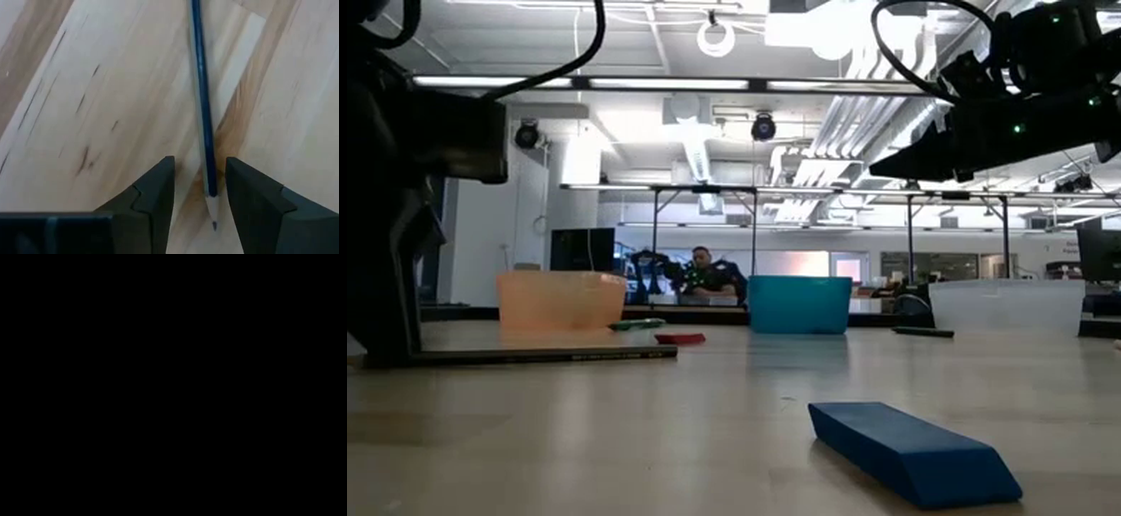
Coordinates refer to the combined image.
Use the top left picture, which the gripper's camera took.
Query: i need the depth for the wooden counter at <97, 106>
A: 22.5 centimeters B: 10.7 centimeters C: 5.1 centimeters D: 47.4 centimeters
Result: B
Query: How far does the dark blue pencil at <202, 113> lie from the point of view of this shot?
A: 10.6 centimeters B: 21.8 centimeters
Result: A
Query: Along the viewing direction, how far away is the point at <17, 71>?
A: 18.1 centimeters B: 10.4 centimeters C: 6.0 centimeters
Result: B
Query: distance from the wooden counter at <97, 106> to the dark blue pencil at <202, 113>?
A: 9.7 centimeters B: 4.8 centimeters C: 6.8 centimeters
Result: B
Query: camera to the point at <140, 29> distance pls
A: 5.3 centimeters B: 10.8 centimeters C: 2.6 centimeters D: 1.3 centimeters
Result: B
